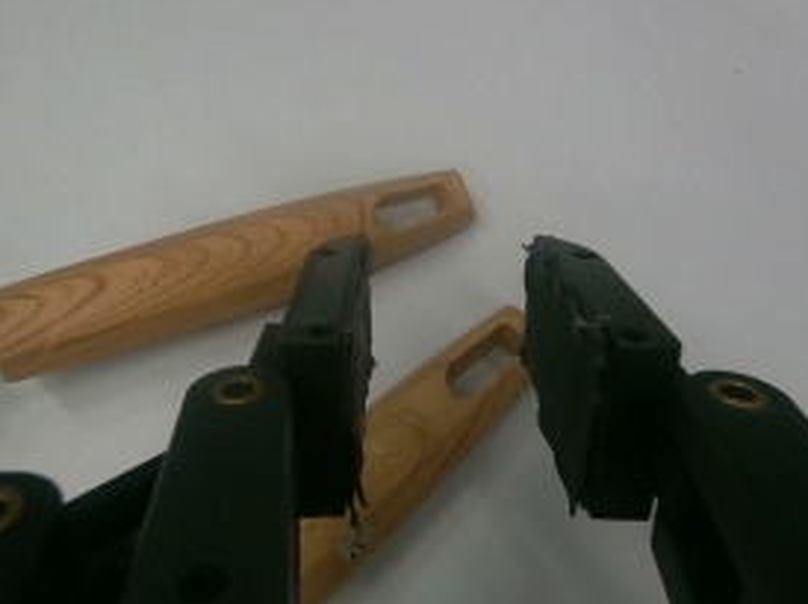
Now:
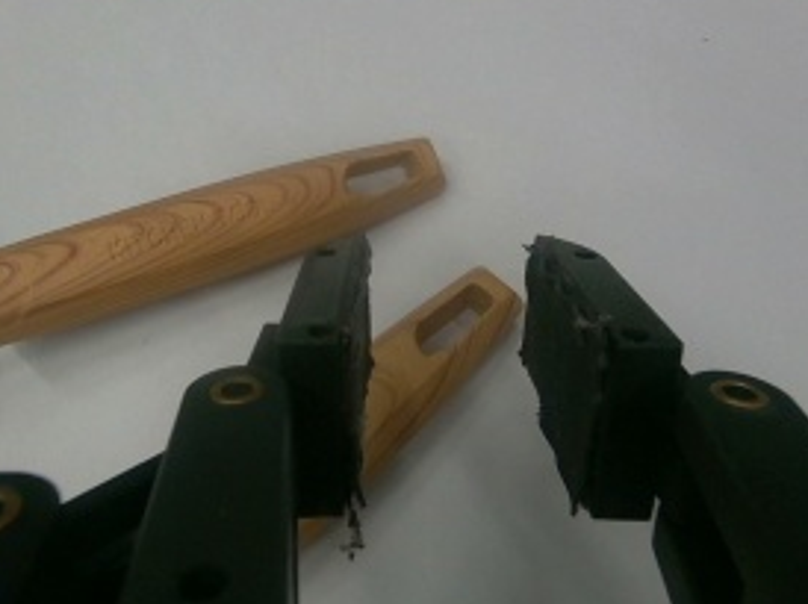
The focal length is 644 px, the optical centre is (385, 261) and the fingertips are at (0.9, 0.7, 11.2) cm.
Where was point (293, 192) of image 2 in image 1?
[322, 226]
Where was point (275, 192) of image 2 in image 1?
[304, 226]
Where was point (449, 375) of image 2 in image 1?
[481, 418]
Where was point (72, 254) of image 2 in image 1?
[99, 288]
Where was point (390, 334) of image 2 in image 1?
[420, 374]
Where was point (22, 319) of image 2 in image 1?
[49, 353]
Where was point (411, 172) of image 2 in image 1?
[440, 205]
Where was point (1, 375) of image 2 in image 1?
[25, 407]
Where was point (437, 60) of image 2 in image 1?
[465, 88]
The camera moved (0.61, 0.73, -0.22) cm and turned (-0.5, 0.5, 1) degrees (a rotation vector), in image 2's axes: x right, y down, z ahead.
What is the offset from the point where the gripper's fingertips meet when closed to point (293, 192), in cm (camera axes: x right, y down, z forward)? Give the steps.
In image 1: (322, 226)
Lens distortion: small
Corrected for the turn = (322, 226) rotated by (0.5, -0.5, -1) degrees = (316, 221)
Shift in y = 221 - 192 = 29 px
Pixels from centre = 221 - 261 = -40 px
Depth = (focal length * move down - pixels from centre * move ahead) / shift = (644 * 0.73 - (-40) * (-0.22)) / 29 = (470.12 - 8.8) / 29 = 461.32 / 29 = 15.9 cm
Right of the camera = (x - centre x) * depth / focal length = (293 - 385) * 15.9 / 644 = -2.3 cm
Down from the camera = (y - centre y) * depth / focal length = (192 - 261) * 15.9 / 644 = -1.7 cm
From the fingertips = (right, down, depth) - fingertips = (-2.3, -1.7, 15.9) - (0.9, 0.7, 11.2) = (-3.2, -2.4, 4.7) cm
Between the fingers? no
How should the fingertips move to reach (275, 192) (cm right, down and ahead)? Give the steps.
In image 1: (304, 226)
Lens distortion: small
Corrected for the turn = (304, 226) rotated by (0.5, -0.5, -1) degrees = (298, 222)
Shift in y = 222 - 192 = 30 px
Pixels from centre = 222 - 261 = -39 px
Depth = (focal length * move down - pixels from centre * move ahead) / shift = (644 * 0.73 - (-39) * (-0.22)) / 30 = (470.12 - 8.58) / 30 = 461.54 / 30 = 15.4 cm
Right of the camera = (x - centre x) * depth / focal length = (275 - 385) * 15.4 / 644 = -2.6 cm
Down from the camera = (y - centre y) * depth / focal length = (192 - 261) * 15.4 / 644 = -1.7 cm
From the fingertips = (right, down, depth) - fingertips = (-2.6, -1.7, 15.4) - (0.9, 0.7, 11.2) = (-3.5, -2.4, 4.2) cm
Between the fingers? no
